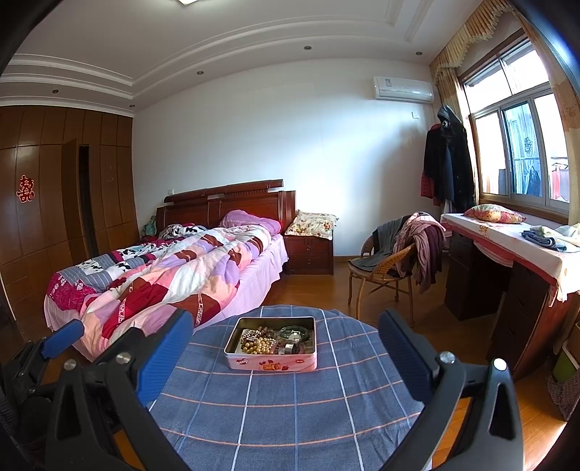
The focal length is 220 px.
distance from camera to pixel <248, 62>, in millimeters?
2153 mm.
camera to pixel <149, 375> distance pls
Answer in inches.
2.5 in.
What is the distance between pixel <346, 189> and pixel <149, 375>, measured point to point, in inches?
106.3 in.
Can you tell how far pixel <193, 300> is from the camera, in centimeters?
87.1 cm.
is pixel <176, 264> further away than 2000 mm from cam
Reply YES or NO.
NO.
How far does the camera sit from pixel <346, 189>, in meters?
2.530 m.
